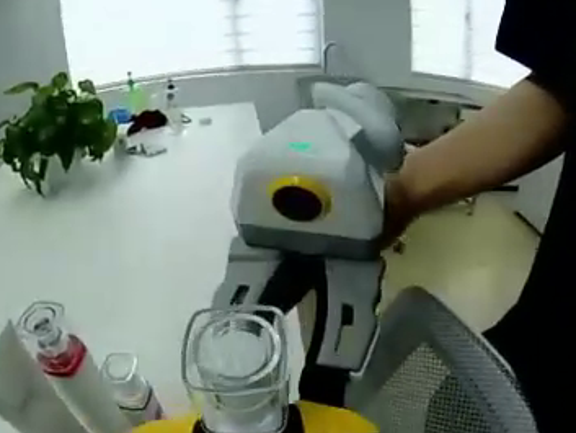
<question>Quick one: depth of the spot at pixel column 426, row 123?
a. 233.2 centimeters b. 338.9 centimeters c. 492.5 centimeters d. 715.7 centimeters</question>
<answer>a.</answer>
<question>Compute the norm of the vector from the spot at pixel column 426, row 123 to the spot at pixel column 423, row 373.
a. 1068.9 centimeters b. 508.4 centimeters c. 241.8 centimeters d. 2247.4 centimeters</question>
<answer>c.</answer>
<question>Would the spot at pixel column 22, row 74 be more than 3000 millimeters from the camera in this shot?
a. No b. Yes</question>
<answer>a.</answer>
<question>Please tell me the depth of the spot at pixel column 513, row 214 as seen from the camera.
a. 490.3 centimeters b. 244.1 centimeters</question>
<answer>b.</answer>
